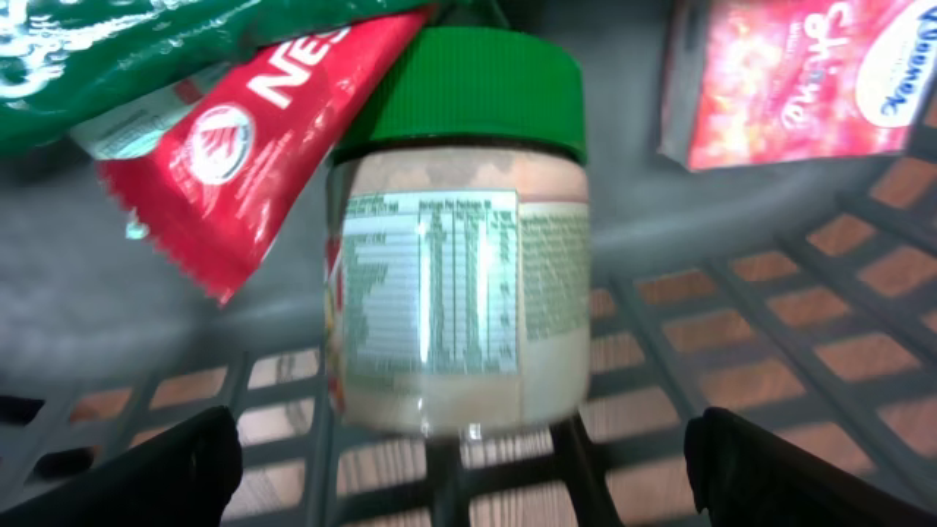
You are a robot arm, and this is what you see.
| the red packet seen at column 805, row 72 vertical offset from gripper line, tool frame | 6.2 centimetres up |
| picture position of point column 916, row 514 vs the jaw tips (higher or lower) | lower |
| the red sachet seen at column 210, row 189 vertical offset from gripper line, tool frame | 4.9 centimetres up |
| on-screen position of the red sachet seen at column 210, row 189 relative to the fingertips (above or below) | above |
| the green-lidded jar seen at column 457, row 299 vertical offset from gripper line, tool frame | 2.8 centimetres up |
